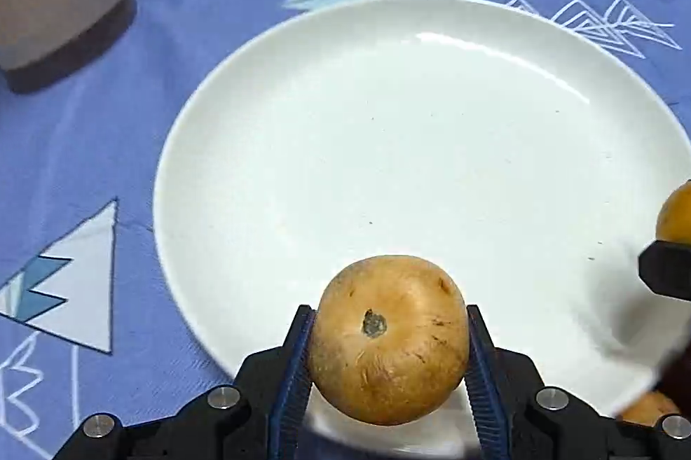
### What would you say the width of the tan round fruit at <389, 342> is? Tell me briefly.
1.5 inches wide.

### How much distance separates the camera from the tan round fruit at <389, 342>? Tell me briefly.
Depth: 3.7 inches.

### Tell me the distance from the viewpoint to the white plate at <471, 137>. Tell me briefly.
The depth is 8.7 inches.

